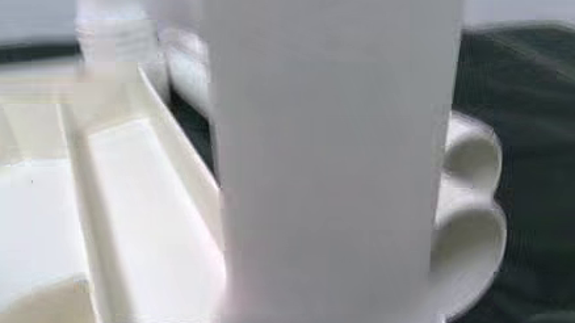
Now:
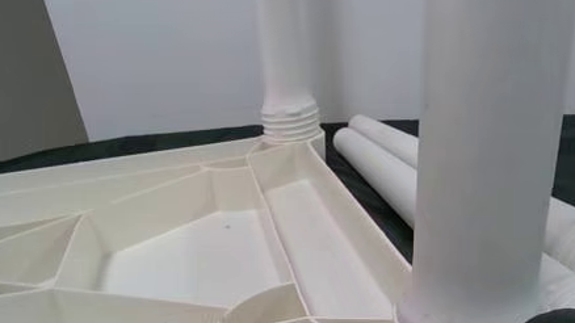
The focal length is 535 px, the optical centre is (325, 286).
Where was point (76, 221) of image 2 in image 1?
out of view
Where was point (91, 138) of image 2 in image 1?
out of view
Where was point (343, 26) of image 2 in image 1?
out of view
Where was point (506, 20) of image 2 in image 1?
out of view
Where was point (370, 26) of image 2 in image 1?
out of view
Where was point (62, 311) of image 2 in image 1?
out of view
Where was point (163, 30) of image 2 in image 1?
out of view
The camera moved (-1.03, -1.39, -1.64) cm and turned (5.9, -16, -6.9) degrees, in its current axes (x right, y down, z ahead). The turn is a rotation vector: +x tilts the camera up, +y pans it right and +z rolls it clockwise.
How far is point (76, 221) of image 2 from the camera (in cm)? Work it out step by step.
Same point in image 1: out of view, so can't triangulate
Depth by eye ≈ 36.3 cm
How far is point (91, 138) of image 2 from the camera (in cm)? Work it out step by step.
Same point in image 1: out of view, so can't triangulate
Depth by eye ≈ 63.8 cm
